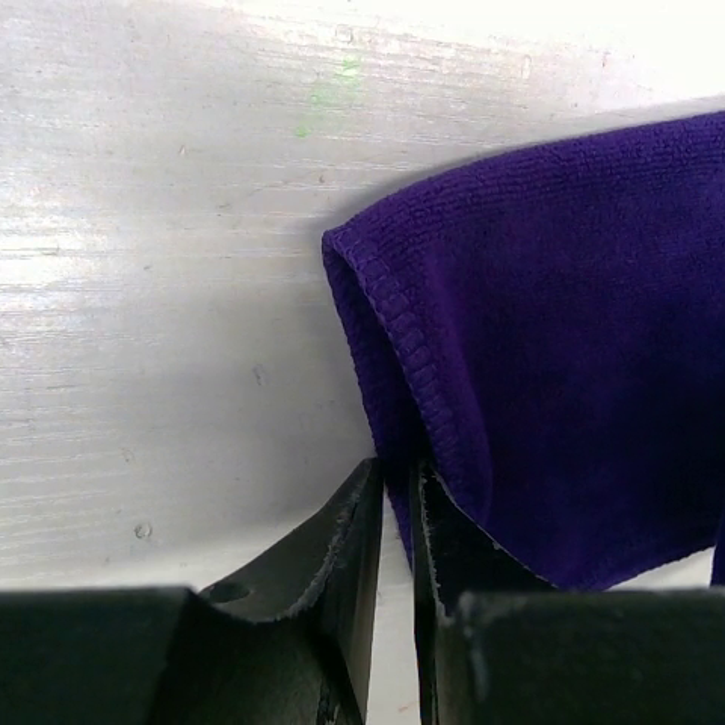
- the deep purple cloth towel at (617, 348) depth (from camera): 15.2 centimeters
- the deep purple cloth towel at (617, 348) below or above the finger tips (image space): Above
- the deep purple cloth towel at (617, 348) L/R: Right
